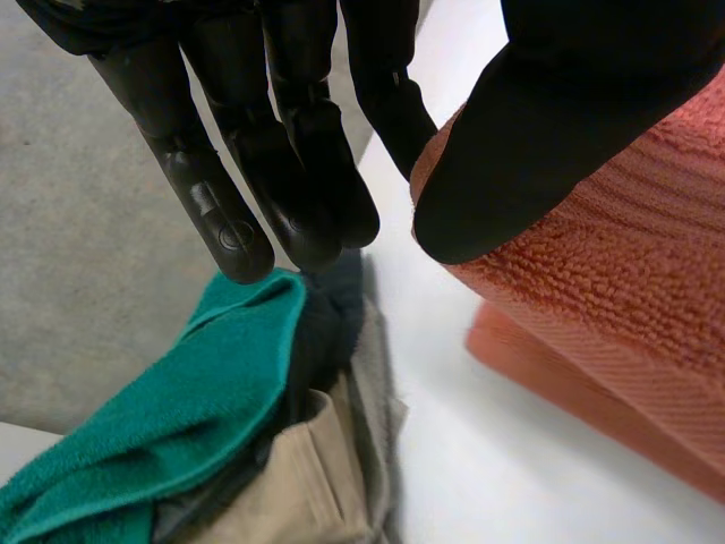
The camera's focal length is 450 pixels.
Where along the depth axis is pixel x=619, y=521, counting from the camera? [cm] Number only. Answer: 17.2
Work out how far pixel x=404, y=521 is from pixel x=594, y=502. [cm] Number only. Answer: 12.1
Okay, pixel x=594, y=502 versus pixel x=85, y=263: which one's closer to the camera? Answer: pixel x=594, y=502
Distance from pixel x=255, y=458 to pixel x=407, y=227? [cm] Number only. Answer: 24.3
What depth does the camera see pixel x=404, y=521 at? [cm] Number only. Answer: 26.5
